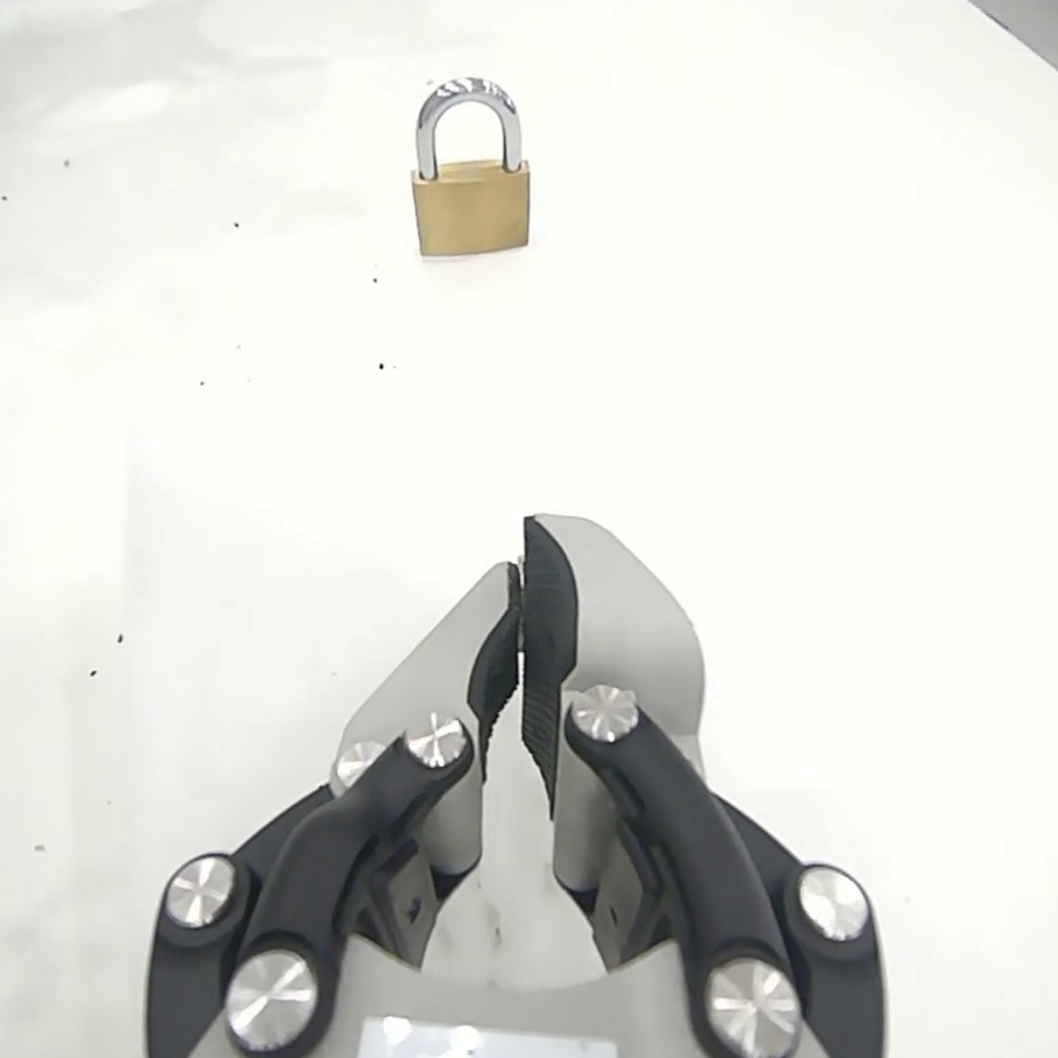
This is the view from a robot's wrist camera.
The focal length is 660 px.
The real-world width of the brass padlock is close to 4.1 cm.
